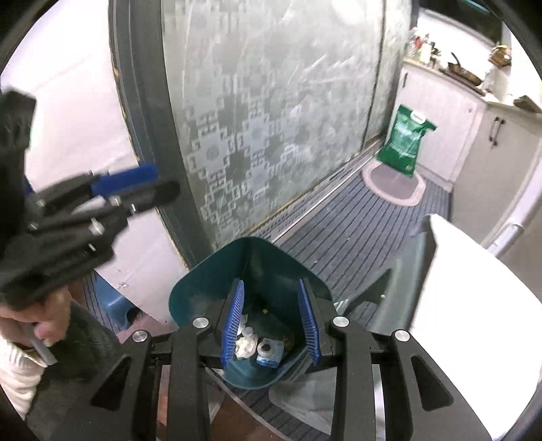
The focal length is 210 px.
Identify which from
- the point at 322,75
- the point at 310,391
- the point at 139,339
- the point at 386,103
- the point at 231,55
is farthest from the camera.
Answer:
the point at 386,103

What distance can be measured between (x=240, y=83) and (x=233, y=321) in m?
0.361

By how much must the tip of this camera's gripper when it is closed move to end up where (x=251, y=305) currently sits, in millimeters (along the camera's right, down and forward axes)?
(-54, 181, 435)

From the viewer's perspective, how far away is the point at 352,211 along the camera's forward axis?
0.853 metres

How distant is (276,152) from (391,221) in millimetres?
644

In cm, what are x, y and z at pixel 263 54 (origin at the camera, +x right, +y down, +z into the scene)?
(-1.3, -31.7, 27.9)

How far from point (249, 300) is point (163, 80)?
535 mm

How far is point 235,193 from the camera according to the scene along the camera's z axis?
1.488ft

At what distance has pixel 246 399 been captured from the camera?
39.3 centimetres

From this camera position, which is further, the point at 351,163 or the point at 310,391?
the point at 351,163

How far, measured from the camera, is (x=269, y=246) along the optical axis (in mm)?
384

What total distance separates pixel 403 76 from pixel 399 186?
71.7 centimetres

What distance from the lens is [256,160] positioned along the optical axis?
44.5 centimetres

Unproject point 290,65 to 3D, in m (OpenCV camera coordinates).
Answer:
(0.042, -0.345, 0.338)

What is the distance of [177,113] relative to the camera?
251mm

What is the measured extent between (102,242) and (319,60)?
1.852 ft

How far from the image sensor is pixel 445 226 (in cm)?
18.0

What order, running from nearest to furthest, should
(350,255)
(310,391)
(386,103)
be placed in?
1. (310,391)
2. (350,255)
3. (386,103)

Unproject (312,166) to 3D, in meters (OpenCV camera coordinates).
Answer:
(0.138, -0.205, 0.654)

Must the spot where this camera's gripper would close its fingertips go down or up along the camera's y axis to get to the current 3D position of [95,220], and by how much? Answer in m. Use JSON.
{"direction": "up", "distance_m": 0.041}

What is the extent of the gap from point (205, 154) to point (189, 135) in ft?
0.172

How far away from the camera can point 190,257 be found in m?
0.419

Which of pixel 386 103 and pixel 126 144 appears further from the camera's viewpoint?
pixel 386 103

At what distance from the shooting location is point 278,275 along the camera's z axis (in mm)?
414

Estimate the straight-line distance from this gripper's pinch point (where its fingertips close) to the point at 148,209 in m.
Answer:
0.092

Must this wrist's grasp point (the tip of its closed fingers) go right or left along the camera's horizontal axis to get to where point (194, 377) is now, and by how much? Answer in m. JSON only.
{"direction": "left", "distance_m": 0.025}

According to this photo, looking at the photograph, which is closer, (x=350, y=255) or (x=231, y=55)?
(x=231, y=55)
